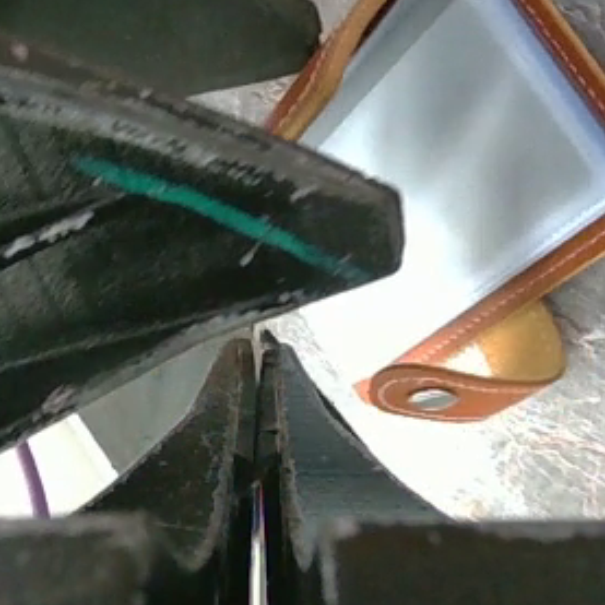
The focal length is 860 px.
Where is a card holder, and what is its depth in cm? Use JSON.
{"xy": [527, 169], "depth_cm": 16.4}
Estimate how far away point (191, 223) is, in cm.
10.1
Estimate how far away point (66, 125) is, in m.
0.09
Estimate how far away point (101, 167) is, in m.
0.09
